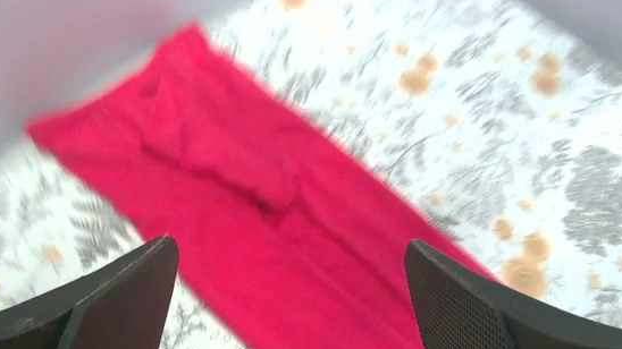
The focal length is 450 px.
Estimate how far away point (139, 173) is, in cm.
45.3
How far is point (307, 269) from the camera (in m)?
0.432
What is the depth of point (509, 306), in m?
0.088
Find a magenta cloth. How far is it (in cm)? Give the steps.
Pixel: (292, 236)
Endpoints: (218, 315), (362, 168)
Size in pixels = √((362 - 218)² + (315 - 168)²) = 206 px
Actual size ≈ 21.7 cm
Depth = focal length · actual size / size in pixels = 450 · 21.7 / 206 = 47.4 cm
